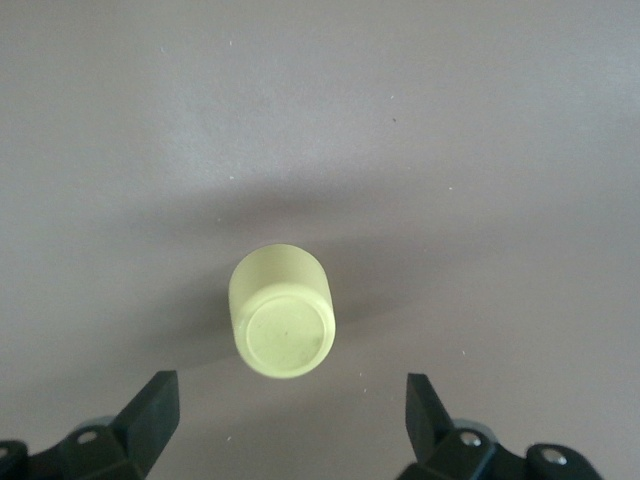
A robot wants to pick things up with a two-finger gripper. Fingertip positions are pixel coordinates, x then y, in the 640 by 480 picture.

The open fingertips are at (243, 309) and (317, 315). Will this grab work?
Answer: No

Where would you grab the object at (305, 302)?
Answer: [[217, 317], [343, 300]]

